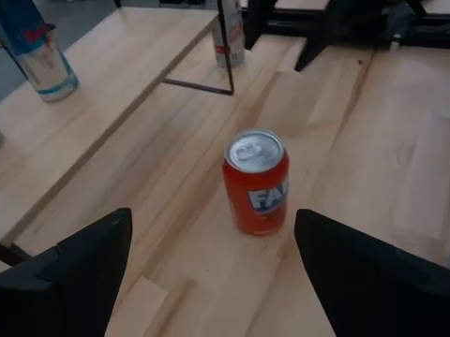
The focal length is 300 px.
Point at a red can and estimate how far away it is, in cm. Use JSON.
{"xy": [256, 157], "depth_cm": 27.9}
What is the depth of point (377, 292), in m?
0.067
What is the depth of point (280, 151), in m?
0.277
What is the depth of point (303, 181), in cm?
39.5
